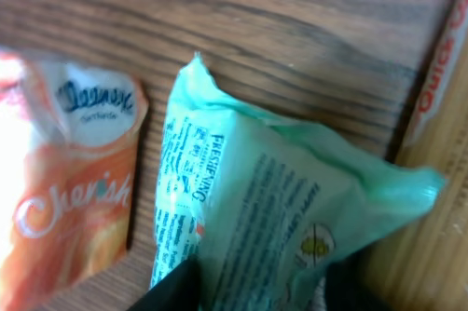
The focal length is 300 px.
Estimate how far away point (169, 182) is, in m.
0.098
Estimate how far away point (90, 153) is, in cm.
9.4
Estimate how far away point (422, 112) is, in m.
0.081
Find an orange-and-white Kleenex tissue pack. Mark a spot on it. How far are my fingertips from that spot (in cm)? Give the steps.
Where the fingertips would meet: at (262, 277), depth ≈ 9.5 cm
Orange-and-white Kleenex tissue pack: at (57, 108), depth ≈ 8.1 cm
Forward = object depth - fingertip depth = 8.1 - 9.5 = -1.4 cm
Right of the fingertips ≈ -5.6 cm
Down from the fingertips ≈ -5.1 cm
Total distance = √(forward² + right² + down²) = √((-1.4)² + (-5.6)² + (-5.1)²) = 7.7 cm
